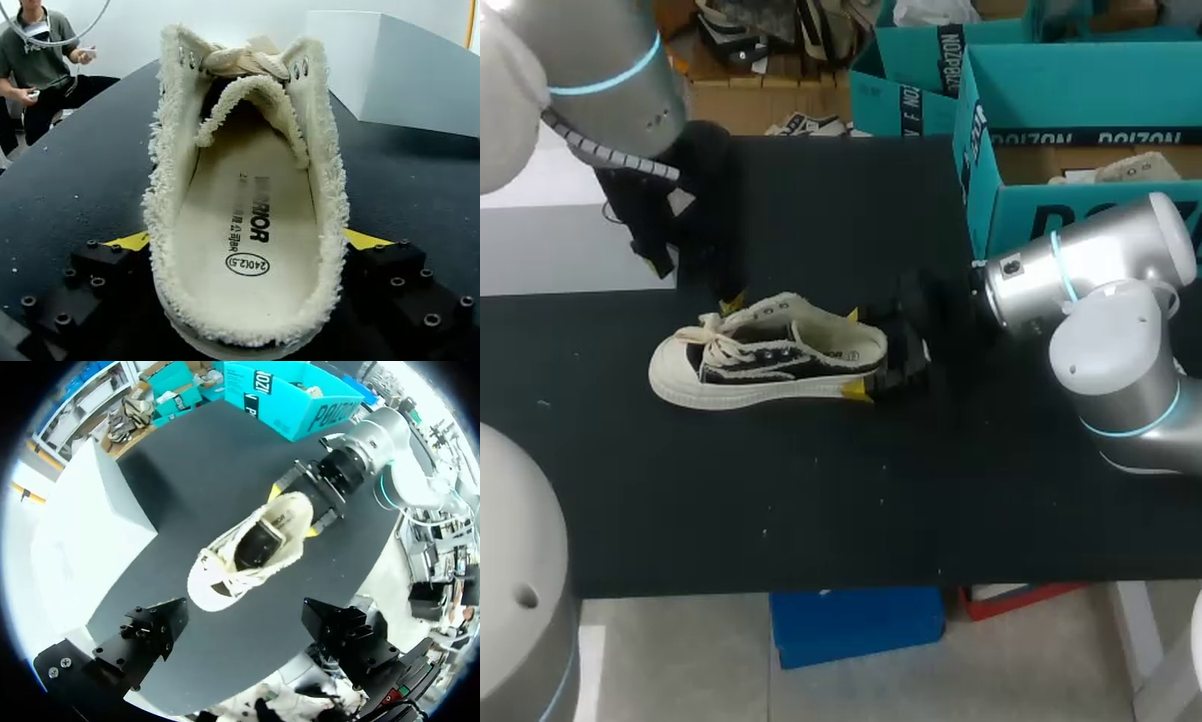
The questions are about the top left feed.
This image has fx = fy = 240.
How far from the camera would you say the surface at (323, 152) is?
about 9.1cm
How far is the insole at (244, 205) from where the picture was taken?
about 11.9cm
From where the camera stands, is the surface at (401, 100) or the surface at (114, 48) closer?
the surface at (401, 100)
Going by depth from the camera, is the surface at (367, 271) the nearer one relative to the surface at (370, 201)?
yes
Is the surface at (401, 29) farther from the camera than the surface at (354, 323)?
yes
